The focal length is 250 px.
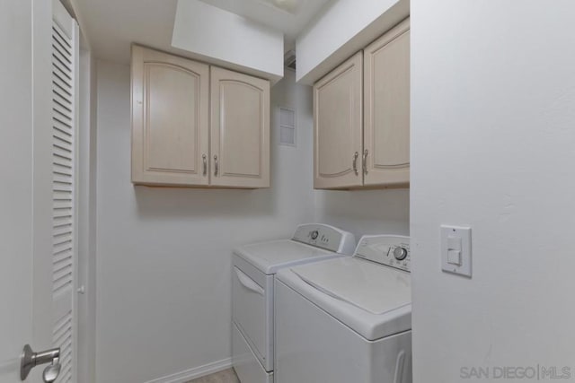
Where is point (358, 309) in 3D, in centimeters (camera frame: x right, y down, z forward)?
(24, 39, 83)

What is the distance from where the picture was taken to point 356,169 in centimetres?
146

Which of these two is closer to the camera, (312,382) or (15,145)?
(15,145)

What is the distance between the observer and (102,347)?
1596 mm

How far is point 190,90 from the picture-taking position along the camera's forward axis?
1.58m

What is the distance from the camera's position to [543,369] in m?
0.47

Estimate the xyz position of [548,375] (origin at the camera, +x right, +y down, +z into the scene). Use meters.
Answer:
(0.49, 0.35, 0.47)

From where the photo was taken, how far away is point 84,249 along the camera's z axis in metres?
1.32

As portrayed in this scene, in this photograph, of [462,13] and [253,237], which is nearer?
[462,13]

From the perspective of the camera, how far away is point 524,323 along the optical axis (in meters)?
0.50

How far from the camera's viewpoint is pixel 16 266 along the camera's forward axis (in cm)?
46

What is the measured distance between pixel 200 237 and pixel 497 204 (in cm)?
177

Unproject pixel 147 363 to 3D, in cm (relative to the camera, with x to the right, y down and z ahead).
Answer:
(-96, 118, 170)

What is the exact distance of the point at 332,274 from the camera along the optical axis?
1199 mm

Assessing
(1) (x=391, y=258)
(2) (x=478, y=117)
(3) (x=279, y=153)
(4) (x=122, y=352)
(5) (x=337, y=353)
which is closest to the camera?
(2) (x=478, y=117)

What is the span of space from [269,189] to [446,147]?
64.8 inches

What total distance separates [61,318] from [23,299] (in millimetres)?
703

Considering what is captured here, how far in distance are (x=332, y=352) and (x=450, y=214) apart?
598mm

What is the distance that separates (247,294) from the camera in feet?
5.23

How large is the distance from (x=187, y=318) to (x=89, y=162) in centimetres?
124

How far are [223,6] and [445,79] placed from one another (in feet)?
4.82

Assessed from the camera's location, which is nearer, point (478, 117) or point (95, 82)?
point (478, 117)

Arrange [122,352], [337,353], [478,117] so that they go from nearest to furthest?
[478,117] < [337,353] < [122,352]
